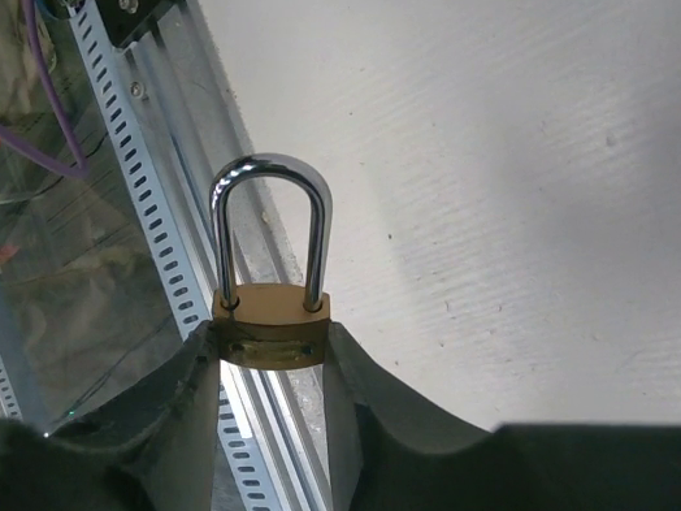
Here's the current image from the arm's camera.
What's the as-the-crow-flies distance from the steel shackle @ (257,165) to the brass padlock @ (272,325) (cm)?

Around 4.1 centimetres.

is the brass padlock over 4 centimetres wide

No.

